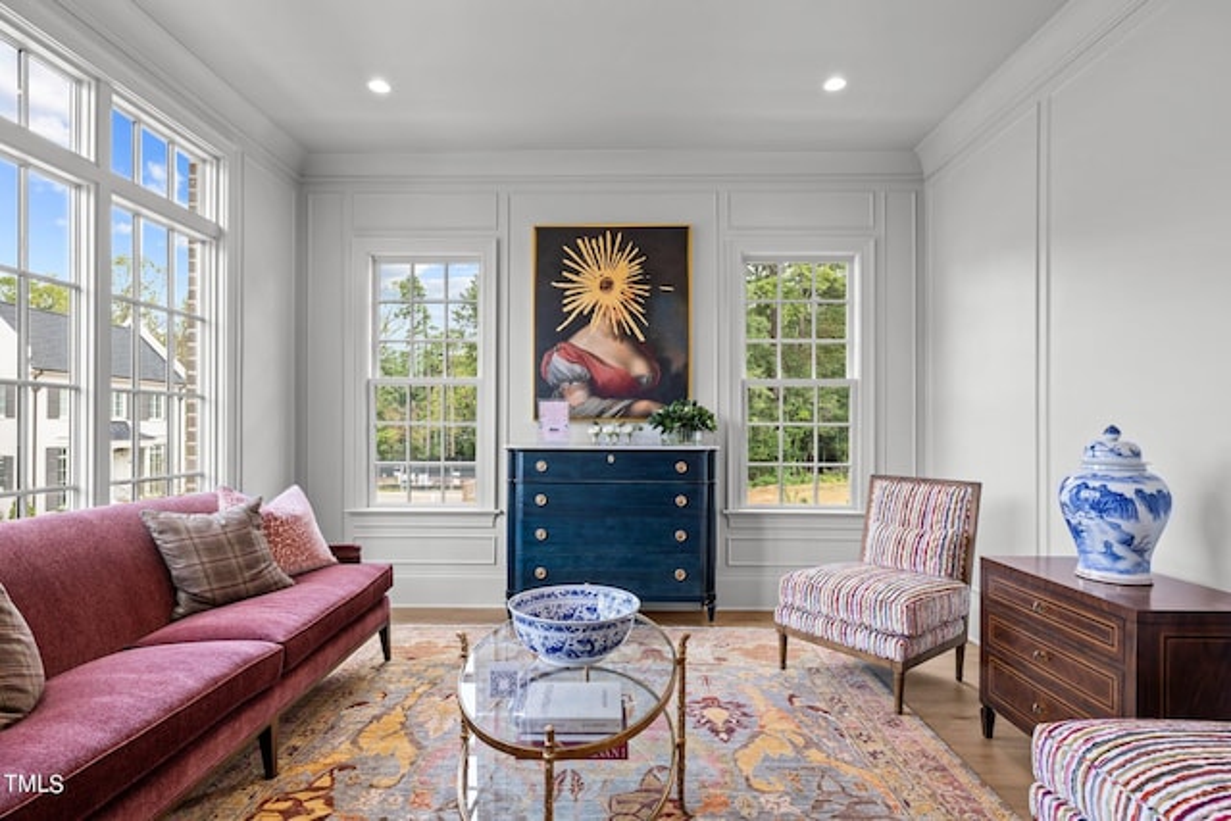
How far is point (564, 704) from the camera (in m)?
1.912
